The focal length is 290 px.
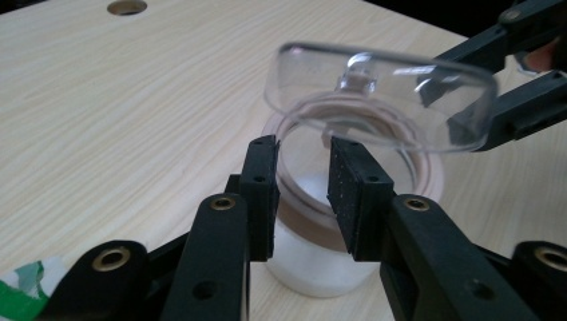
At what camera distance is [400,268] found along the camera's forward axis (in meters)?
0.072

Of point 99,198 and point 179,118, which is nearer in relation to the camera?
point 99,198

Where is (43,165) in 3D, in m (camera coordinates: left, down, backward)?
(0.182, 0.003, -0.219)

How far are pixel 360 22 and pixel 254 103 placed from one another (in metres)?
0.226

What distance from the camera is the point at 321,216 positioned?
10.7 cm

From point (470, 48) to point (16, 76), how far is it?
0.378 metres

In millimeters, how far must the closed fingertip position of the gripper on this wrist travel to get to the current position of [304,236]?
22

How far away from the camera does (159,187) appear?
0.701 feet

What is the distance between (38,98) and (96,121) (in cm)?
6.6

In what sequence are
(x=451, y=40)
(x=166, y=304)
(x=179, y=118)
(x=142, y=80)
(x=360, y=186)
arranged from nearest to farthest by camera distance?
1. (x=166, y=304)
2. (x=360, y=186)
3. (x=179, y=118)
4. (x=142, y=80)
5. (x=451, y=40)

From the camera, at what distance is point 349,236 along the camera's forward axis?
0.277 feet

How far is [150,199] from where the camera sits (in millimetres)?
207

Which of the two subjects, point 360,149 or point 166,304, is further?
point 360,149

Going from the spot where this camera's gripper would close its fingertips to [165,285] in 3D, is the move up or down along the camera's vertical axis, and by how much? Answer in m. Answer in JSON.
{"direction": "down", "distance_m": 0.020}

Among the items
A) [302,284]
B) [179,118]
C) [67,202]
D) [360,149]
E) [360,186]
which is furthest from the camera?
[179,118]

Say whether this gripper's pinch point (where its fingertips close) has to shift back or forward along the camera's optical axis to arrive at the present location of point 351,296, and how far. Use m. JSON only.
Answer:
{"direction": "forward", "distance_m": 0.063}

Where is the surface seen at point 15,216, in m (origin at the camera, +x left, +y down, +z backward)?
(0.179, 0.037, -0.193)

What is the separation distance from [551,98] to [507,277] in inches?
3.49

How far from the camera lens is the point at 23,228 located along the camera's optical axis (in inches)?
7.40

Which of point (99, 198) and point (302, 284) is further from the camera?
point (99, 198)

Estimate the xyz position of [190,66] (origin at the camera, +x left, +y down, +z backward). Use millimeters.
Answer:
(99, -101, -308)

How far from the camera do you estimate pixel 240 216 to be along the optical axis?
7.0 centimetres

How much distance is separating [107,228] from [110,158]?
0.201 feet

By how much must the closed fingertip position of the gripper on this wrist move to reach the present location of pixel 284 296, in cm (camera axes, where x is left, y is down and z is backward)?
(0.9, 7.4, -6.0)

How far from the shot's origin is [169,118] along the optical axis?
25.8 cm

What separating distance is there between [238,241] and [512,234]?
234 mm

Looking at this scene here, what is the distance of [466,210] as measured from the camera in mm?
220
